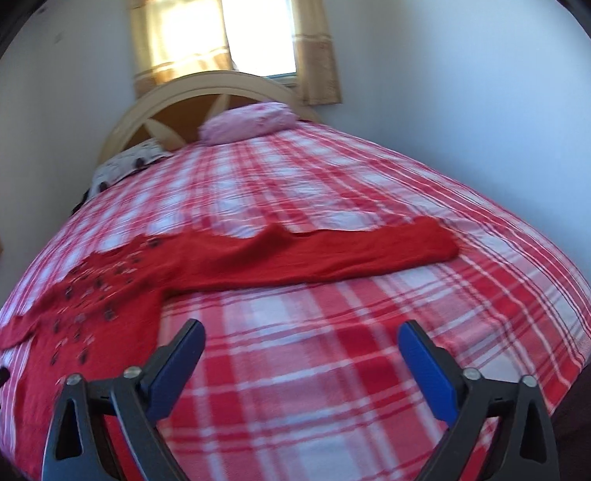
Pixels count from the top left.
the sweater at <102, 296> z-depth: 264mm
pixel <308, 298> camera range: 247mm
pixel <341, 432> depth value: 134mm
